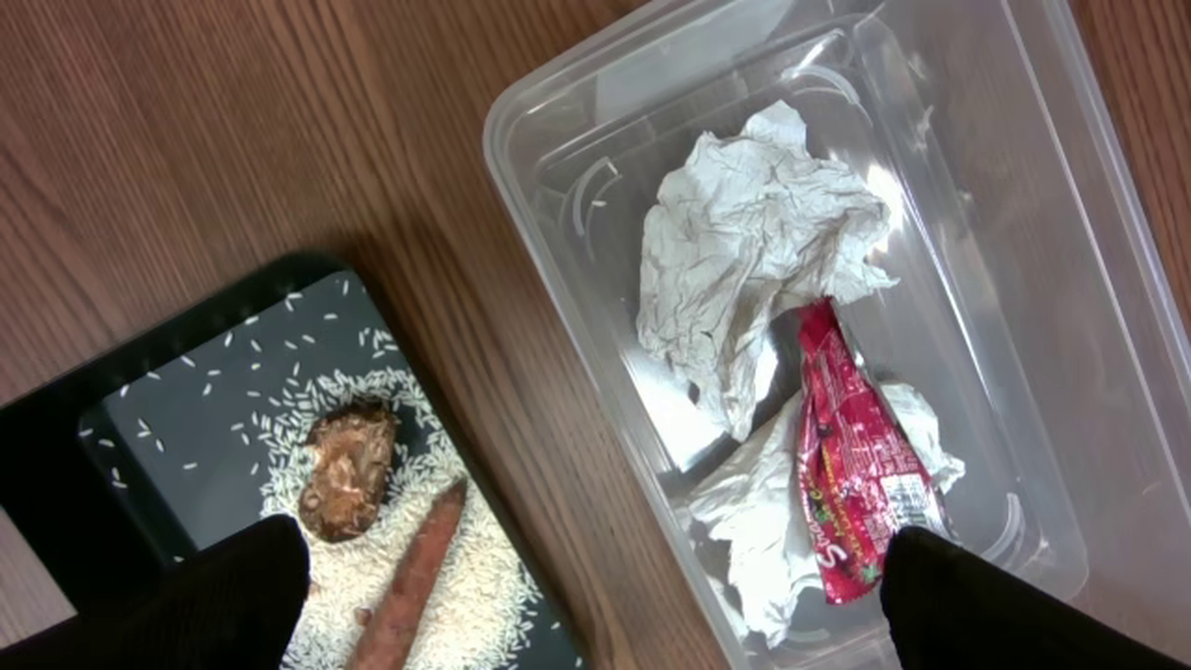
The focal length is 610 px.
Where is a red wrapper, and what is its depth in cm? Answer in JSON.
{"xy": [866, 486], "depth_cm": 27.3}
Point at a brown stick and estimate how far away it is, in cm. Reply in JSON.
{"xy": [386, 641], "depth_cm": 28.7}
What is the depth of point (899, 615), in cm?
9.1
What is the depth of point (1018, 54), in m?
0.217
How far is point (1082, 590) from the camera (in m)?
0.321
